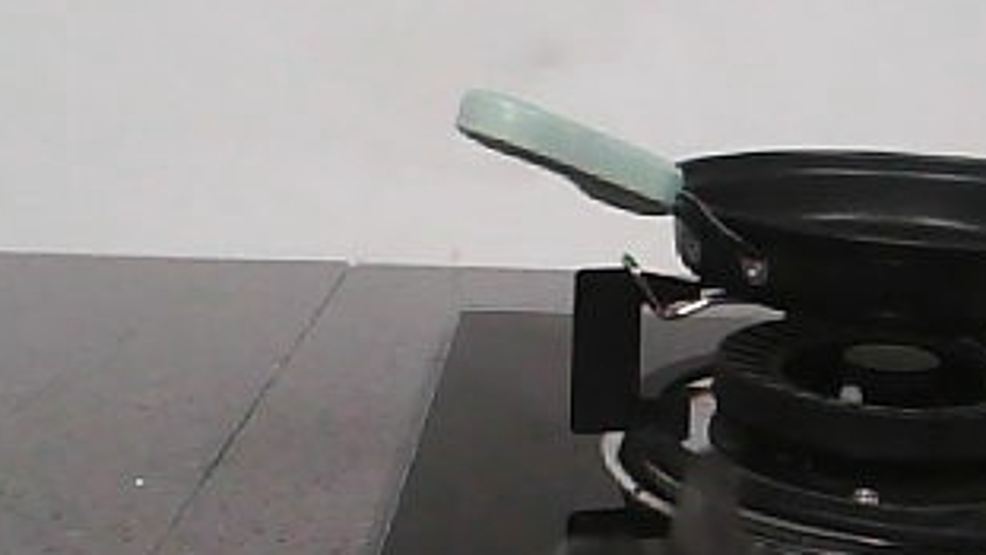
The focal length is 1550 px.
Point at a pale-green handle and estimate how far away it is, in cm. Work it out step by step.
Position in the image: (562, 147)
Opposite edges: (461, 108), (677, 198)
Apparent span = √((677 - 461)² + (198 - 108)²) = 234 px
Real span ≈ 6.2 cm
Distance from the camera = focal length · real span / apparent span = 1550 · 6.2 / 234 = 41.1 cm
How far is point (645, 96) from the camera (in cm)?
73.1
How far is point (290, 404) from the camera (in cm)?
54.1
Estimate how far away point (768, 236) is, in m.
0.399
